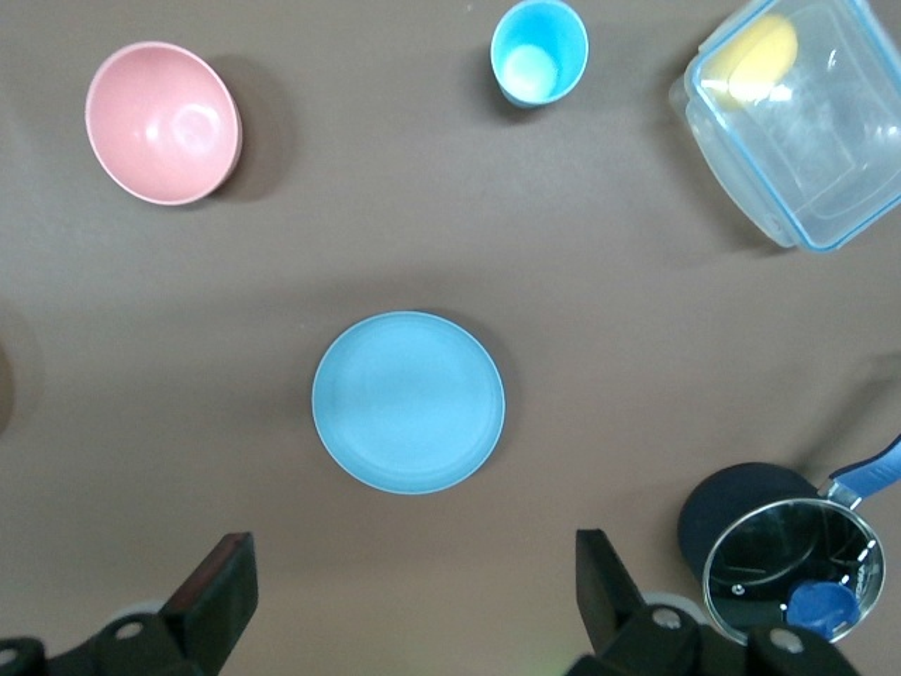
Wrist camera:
Operator: How far sideways must you move the gripper to be aligned with the blue plate near column 407, row 402?
A. left: 4 centimeters
B. right: 4 centimeters
Robot: A
Operator: 20 centimeters forward along the gripper axis — would that still leave it short of the blue plate near column 407, row 402?
A. Yes
B. No
Robot: A
